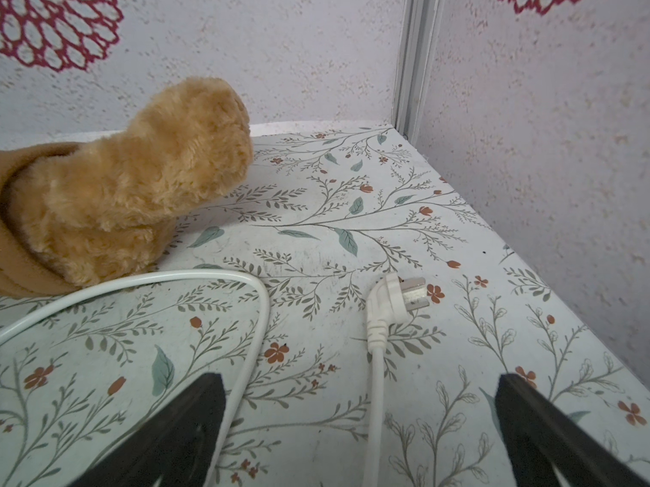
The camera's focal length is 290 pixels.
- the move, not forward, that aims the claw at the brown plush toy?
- left by 7.0 inches / up by 0.7 inches
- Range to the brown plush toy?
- 6.7 inches
